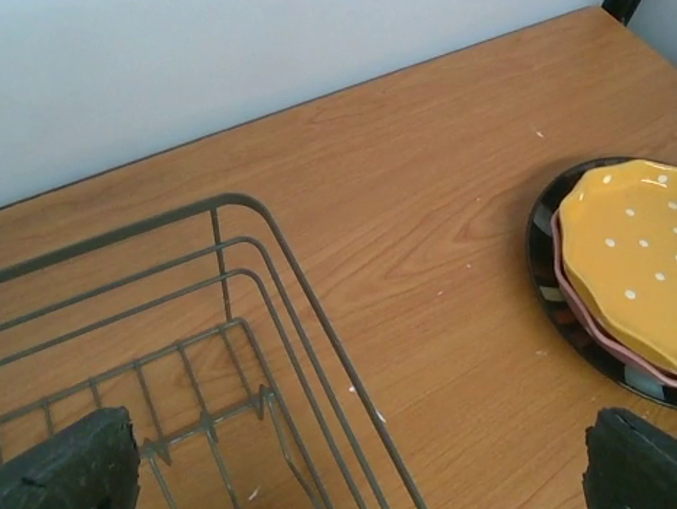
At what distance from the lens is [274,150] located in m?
0.500

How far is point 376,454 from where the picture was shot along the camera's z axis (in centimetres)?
37.0

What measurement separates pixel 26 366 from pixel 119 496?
0.345 m

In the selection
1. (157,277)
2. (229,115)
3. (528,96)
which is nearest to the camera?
(157,277)

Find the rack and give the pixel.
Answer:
(329, 380)

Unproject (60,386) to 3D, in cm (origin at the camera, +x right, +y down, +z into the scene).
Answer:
(-18.4, 8.7, 38.1)

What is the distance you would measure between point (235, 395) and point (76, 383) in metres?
0.106

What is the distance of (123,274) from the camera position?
1.401 feet

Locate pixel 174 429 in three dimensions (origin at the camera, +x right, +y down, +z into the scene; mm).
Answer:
(-105, 113, 371)

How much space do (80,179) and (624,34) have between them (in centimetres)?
59.0

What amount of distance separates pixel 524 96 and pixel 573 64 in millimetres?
84

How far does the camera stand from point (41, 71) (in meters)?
0.389

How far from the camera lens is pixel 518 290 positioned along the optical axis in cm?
44.0

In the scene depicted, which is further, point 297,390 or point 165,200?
point 165,200

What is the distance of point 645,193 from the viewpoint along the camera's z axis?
0.451 meters

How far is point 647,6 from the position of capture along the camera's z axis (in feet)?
2.151

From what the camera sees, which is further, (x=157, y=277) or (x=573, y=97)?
(x=573, y=97)

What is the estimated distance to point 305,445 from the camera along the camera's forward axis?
370mm
